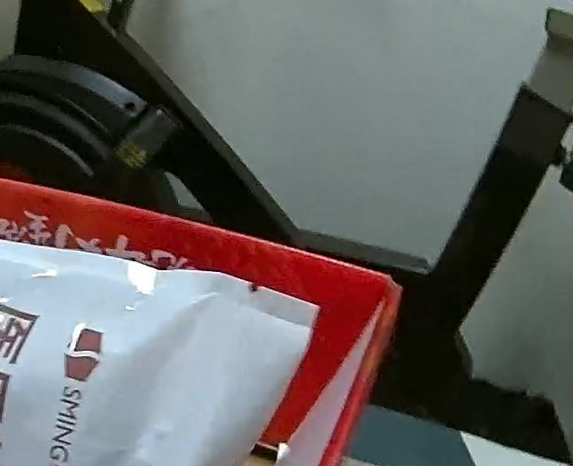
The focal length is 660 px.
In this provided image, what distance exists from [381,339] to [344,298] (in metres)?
0.044

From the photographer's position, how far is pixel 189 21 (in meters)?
1.007

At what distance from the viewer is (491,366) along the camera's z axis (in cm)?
106.5

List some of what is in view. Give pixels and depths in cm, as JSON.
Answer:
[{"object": "pack", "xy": [17, 413], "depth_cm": 13.8}, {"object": "box", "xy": [150, 218], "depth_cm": 30.3}]

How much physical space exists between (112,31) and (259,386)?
68.6cm

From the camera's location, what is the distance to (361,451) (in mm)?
364

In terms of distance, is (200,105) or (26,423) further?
(200,105)

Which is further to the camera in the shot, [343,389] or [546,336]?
[546,336]

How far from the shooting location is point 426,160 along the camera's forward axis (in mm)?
964

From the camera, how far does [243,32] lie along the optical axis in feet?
3.237

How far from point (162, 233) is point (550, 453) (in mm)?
848

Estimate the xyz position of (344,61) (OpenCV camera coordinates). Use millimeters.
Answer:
(93, -252, 951)

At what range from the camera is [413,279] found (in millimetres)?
748

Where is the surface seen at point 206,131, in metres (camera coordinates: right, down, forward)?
(-0.090, -0.120, 0.771)

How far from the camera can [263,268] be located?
0.292m

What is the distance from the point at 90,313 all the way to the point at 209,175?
65.4 cm

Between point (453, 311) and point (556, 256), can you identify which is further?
point (556, 256)

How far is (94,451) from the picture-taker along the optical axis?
0.135 m
